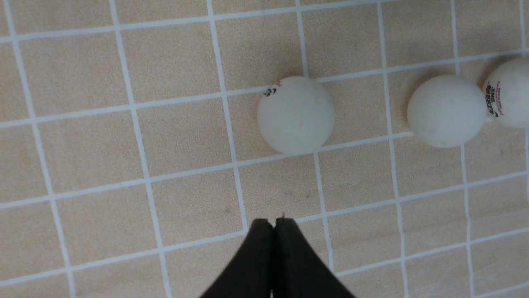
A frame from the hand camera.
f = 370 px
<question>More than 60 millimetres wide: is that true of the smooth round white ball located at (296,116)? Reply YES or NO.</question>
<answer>NO</answer>
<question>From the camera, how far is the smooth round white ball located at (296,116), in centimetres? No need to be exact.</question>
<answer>17 centimetres</answer>
